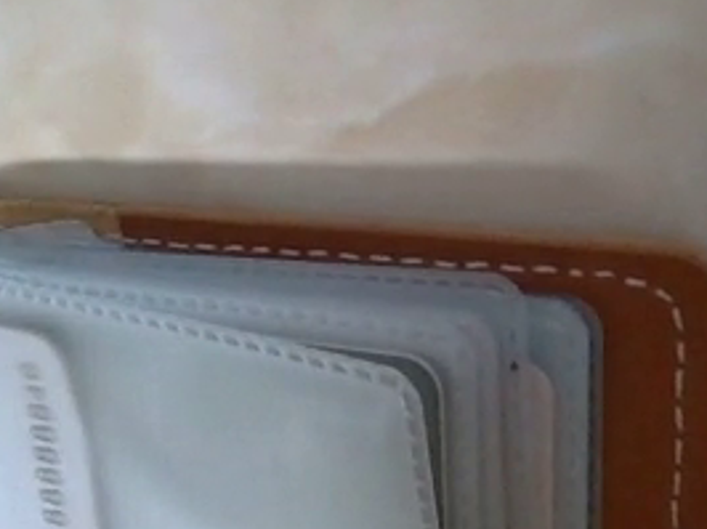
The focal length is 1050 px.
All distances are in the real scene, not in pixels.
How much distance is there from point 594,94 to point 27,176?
0.197ft

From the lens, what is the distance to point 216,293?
0.302ft

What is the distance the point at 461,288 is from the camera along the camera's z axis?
8.6 cm

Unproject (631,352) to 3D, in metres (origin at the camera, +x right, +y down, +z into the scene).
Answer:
(0.023, 0.007, 0.083)

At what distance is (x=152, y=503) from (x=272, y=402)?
0.02m

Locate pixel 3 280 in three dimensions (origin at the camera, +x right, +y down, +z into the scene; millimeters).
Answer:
(-32, 2, 100)

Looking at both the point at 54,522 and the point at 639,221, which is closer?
the point at 639,221

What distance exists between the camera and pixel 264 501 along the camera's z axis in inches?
3.66

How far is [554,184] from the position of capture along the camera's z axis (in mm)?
85

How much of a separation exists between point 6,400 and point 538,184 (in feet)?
0.18

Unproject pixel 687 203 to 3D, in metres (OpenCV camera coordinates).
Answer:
(0.026, -0.005, 0.081)

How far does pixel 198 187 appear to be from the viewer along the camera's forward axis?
0.10 meters

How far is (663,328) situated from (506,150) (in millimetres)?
19

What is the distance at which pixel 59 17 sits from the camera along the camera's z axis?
0.338 ft

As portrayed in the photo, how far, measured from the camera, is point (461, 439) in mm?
85

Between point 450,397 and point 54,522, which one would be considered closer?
point 450,397

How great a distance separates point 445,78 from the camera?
87mm

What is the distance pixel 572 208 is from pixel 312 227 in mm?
24

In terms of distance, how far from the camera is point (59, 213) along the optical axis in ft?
0.36
